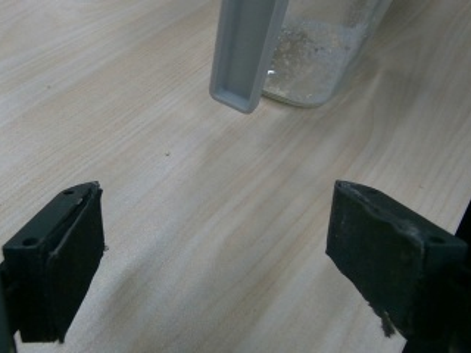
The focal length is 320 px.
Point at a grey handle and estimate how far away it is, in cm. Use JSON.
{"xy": [250, 18], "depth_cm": 11.2}
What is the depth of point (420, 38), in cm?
21.3
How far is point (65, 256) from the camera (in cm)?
7.0
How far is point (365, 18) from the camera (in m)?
0.134
